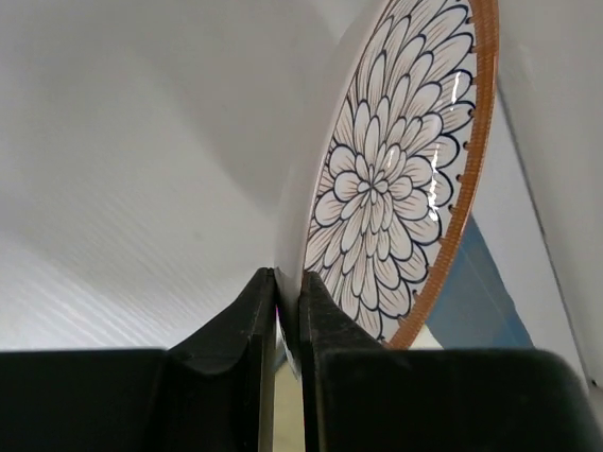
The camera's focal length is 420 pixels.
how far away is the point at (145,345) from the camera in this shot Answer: ~244 millimeters
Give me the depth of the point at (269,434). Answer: ~91 millimeters
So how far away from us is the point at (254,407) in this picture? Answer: ~66 millimeters
